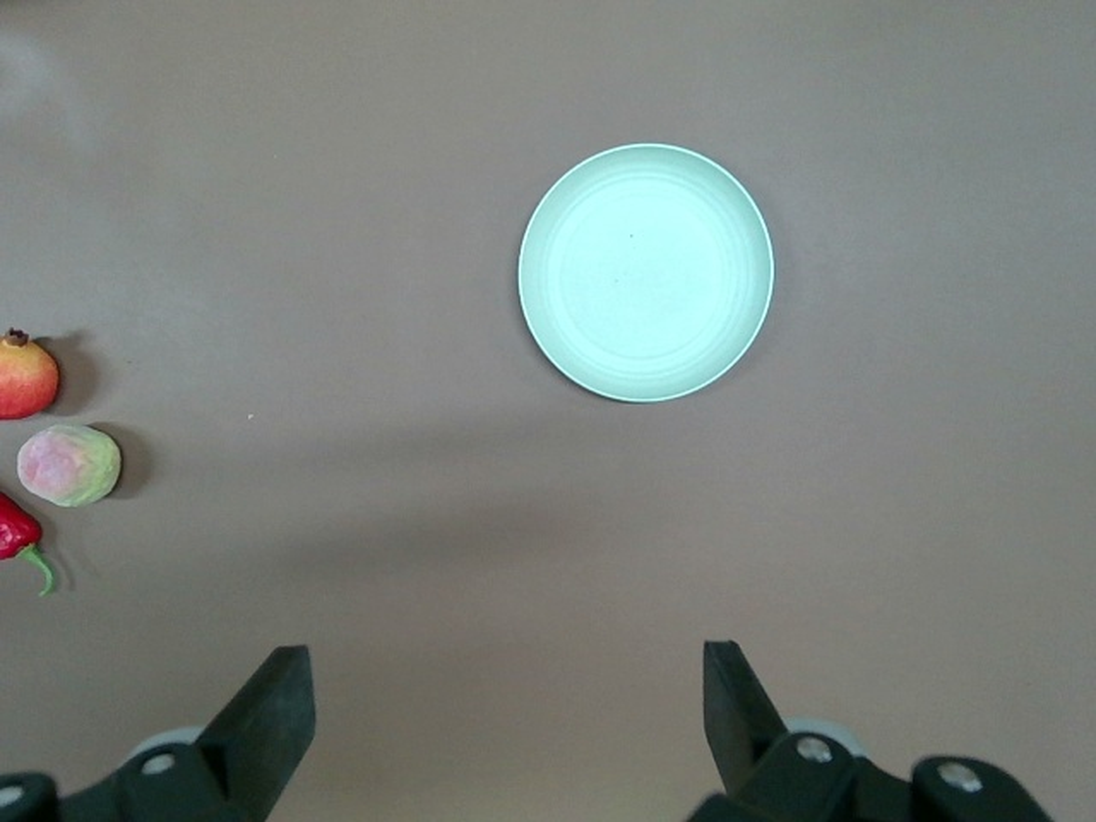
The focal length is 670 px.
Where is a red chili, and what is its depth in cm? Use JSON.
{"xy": [12, 531], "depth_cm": 63.7}
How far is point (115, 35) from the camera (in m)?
0.599
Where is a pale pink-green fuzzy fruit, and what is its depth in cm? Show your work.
Location: (67, 464)
Endpoints: (70, 425), (70, 507)
Apparent span = 507 - 425 = 82 px
Real span ≈ 7.6 cm
Depth = focal length × real span / apparent span = 670 × 7.6 / 82 = 62.1 cm
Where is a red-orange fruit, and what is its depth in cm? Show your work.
Location: (19, 377)
Endpoints: (30, 339), (30, 415)
Apparent span = 415 - 339 = 76 px
Real span ≈ 6.9 cm
Depth = focal length × real span / apparent span = 670 × 6.9 / 76 = 60.8 cm
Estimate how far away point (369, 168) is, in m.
0.604
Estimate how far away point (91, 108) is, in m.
0.608
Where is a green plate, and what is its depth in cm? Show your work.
Location: (644, 271)
Endpoints: (646, 144), (646, 403)
Apparent span = 403 - 144 = 259 px
Real span ≈ 22.6 cm
Depth = focal length × real span / apparent span = 670 × 22.6 / 259 = 58.5 cm
